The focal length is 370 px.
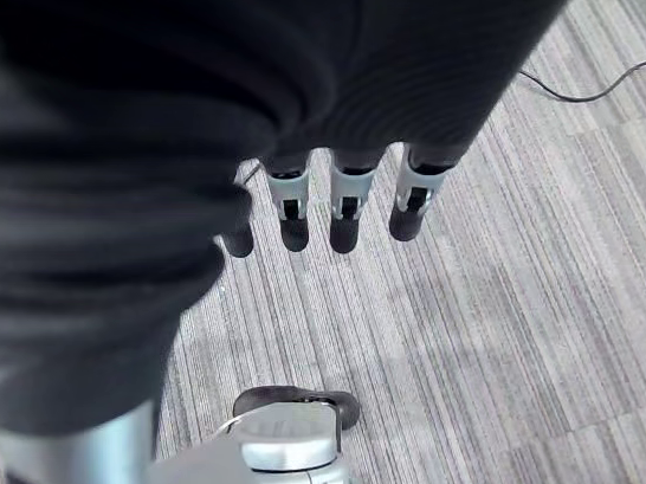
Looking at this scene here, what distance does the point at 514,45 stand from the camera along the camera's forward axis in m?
0.071

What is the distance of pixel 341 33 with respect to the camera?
6.1 centimetres

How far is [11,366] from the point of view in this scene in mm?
48

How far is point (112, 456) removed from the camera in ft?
0.208

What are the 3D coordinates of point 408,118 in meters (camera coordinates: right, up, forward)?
(0.018, 0.026, 0.085)

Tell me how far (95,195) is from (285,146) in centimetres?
4.8

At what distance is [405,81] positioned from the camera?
0.075 meters

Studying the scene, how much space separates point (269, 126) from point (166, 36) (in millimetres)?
23

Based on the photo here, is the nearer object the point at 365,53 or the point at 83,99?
the point at 83,99

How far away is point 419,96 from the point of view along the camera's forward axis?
3.10 inches

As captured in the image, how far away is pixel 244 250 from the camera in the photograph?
339 mm

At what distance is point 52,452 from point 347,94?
82 millimetres

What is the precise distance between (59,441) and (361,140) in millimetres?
83

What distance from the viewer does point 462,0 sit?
61 mm

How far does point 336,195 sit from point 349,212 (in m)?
0.010

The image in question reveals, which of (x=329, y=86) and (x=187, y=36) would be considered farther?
(x=329, y=86)

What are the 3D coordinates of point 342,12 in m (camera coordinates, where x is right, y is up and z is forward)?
(0.003, 0.033, 0.057)

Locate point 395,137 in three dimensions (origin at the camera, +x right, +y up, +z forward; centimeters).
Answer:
(1.7, 2.4, 9.2)

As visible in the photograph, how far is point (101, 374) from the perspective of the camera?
0.055 m

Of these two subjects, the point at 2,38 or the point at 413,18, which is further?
the point at 413,18

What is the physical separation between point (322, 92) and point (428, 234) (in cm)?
57.0
